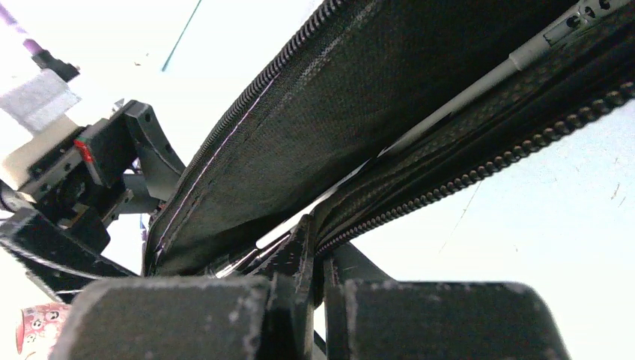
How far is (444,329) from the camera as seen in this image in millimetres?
30

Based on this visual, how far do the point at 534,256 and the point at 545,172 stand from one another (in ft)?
0.181

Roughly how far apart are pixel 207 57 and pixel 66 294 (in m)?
0.356

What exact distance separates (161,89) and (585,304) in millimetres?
617

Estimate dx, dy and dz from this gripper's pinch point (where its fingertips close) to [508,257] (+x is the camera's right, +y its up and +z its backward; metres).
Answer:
(0.128, -0.034, -0.067)

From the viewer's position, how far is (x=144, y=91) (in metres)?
0.608

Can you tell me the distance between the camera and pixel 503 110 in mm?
74

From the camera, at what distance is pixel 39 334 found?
2.063ft

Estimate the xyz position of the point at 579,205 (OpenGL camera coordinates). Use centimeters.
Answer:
(15.7, -1.5, -19.4)

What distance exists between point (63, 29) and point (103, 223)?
503 mm

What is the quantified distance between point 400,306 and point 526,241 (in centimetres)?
22.2

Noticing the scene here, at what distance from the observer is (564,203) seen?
0.198 m

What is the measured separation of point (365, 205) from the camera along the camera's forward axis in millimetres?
97

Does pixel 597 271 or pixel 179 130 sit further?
pixel 179 130

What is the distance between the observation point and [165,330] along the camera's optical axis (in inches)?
1.19

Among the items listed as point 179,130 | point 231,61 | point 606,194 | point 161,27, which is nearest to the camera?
point 606,194

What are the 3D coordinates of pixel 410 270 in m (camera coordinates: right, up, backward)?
(0.073, -0.072, -0.260)

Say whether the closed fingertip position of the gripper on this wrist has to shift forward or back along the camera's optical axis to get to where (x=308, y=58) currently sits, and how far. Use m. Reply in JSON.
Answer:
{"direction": "back", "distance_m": 0.056}

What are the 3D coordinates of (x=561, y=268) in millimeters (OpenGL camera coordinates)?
(150, -54, -198)

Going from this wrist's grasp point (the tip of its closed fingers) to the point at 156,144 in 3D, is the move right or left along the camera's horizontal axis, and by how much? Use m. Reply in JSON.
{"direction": "left", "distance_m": 0.138}

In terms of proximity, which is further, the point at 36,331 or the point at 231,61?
the point at 36,331

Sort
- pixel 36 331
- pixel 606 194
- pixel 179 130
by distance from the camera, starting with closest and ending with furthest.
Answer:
pixel 606 194, pixel 179 130, pixel 36 331

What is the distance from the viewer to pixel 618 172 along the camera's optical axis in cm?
18.3

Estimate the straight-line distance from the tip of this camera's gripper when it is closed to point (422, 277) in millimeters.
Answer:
145

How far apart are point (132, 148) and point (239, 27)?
0.234 m

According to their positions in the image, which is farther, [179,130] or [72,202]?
[179,130]

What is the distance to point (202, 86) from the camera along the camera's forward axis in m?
0.474
